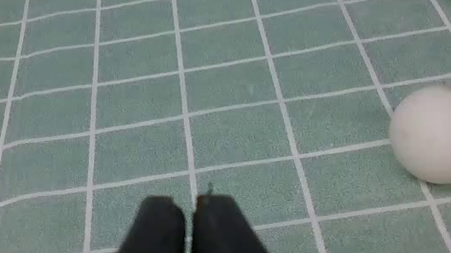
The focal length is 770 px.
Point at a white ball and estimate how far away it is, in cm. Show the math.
Pixel: (442, 124)
Edges: (441, 85), (441, 183)
Size in the image = 183 - 85 = 98 px
True size ≈ 4.0 cm
Depth = focal length × true size / size in the image = 770 × 4.0 / 98 = 31.4 cm
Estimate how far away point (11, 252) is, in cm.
32.4
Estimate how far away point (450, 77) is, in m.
0.368
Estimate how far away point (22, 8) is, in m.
0.480
